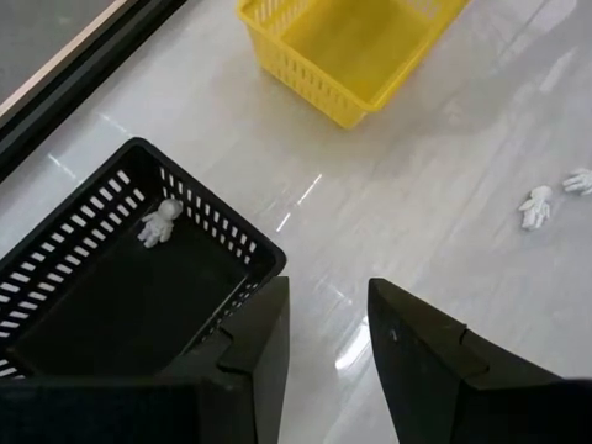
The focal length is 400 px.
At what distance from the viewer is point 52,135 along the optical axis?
277 millimetres

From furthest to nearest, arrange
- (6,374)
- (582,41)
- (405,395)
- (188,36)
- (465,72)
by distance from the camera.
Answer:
(582,41) > (465,72) > (188,36) > (6,374) > (405,395)

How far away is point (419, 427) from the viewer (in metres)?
0.073

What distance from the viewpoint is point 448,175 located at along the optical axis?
0.303 metres

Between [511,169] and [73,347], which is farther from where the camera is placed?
[511,169]

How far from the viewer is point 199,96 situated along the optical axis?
297 mm

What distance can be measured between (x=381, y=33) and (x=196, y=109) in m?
0.163

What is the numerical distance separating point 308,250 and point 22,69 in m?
1.160

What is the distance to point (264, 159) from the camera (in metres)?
0.290

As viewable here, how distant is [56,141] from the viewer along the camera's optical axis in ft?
0.905

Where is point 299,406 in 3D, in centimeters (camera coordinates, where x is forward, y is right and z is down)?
(24.9, 0.2, 11.6)

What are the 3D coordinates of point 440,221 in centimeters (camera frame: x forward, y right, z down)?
(29.3, 10.6, 0.0)

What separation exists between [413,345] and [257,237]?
15.1 centimetres

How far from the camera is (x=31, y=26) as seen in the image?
3.596 feet

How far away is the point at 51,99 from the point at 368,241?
0.788 ft

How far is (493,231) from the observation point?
0.295 metres

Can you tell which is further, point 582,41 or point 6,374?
point 582,41

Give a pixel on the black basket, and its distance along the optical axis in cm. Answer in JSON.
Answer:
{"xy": [83, 296], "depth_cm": 24.6}
